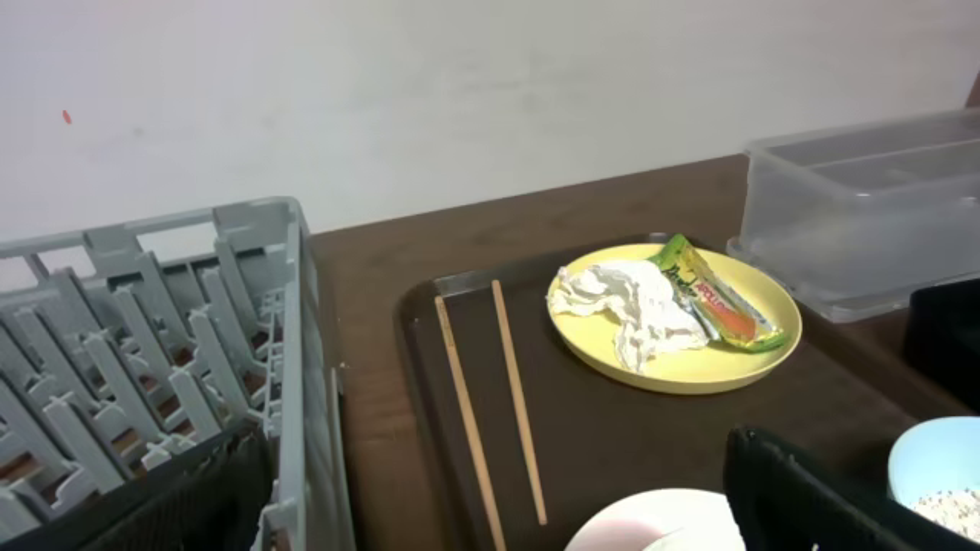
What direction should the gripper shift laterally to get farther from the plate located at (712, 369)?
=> left
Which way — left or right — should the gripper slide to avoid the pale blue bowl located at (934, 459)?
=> left
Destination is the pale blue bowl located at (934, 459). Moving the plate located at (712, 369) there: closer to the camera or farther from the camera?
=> closer
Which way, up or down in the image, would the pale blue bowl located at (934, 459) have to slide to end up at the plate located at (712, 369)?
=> up
